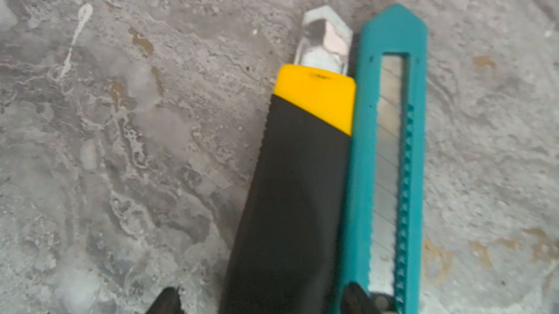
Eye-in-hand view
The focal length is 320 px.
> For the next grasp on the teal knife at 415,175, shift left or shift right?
right
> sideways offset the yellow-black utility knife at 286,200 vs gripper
right by 1 centimeter
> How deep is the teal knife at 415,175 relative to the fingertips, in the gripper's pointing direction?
~3 centimeters
